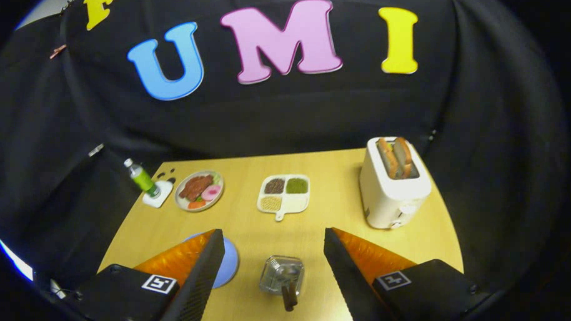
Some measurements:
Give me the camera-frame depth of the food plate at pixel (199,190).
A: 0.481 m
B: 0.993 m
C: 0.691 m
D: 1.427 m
C: 0.691 m
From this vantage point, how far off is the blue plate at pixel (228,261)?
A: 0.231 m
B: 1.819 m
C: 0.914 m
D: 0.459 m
D: 0.459 m
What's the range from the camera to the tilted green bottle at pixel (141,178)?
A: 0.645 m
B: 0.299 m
A: 0.645 m
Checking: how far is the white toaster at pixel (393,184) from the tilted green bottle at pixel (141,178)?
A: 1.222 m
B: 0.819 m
B: 0.819 m
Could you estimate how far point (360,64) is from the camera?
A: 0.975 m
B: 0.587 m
B: 0.587 m
